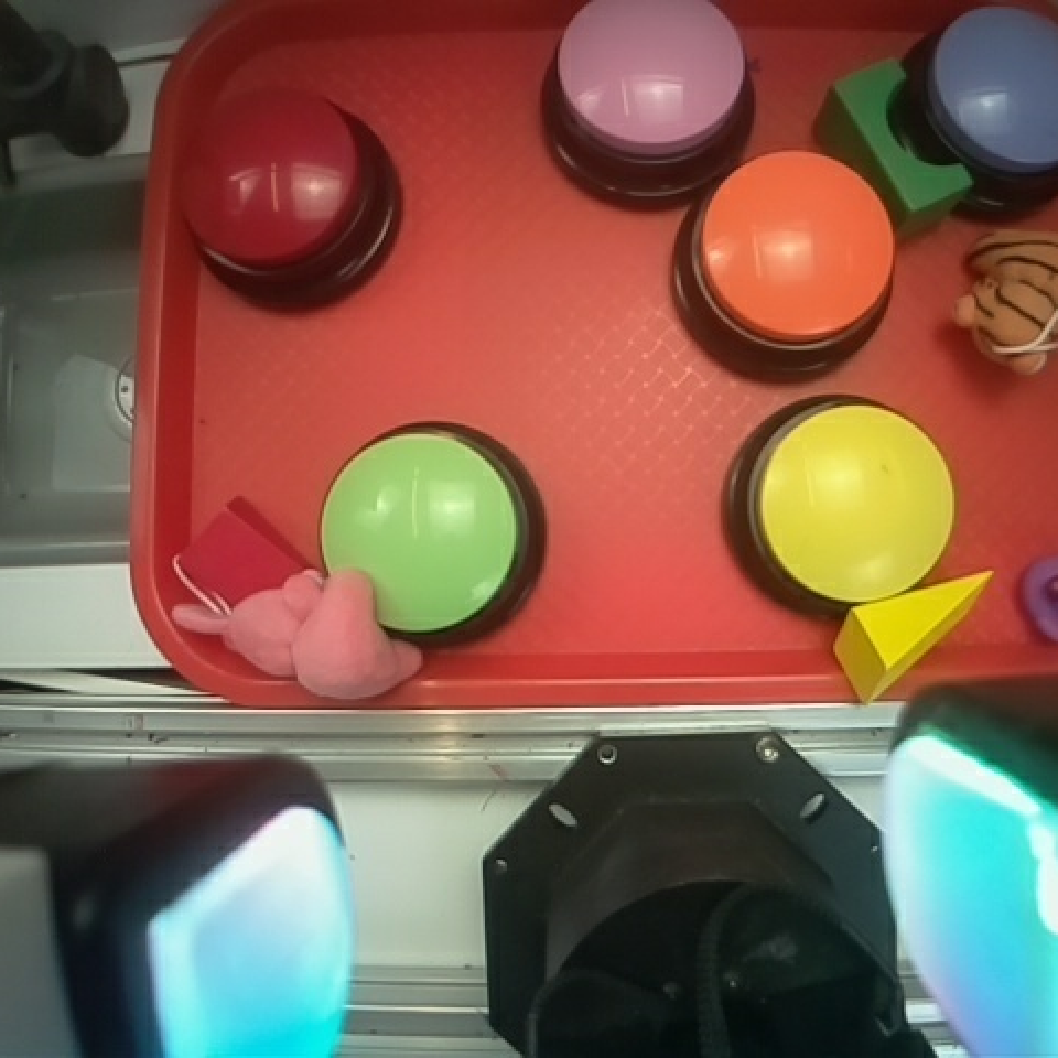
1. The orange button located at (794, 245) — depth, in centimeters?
26.4 centimeters
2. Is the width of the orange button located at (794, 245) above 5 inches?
no
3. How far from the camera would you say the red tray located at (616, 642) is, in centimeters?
29.5 centimeters
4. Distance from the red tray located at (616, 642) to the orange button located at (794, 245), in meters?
0.166 meters
